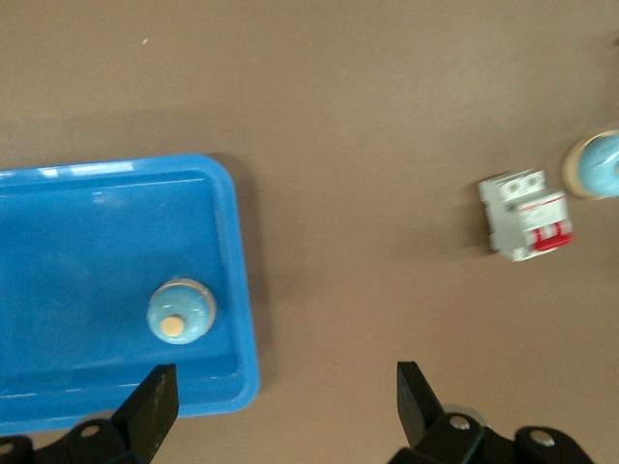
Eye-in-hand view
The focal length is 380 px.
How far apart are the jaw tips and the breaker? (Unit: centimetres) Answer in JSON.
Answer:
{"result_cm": 25.6}
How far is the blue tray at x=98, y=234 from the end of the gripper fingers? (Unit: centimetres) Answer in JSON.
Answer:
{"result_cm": 29.0}
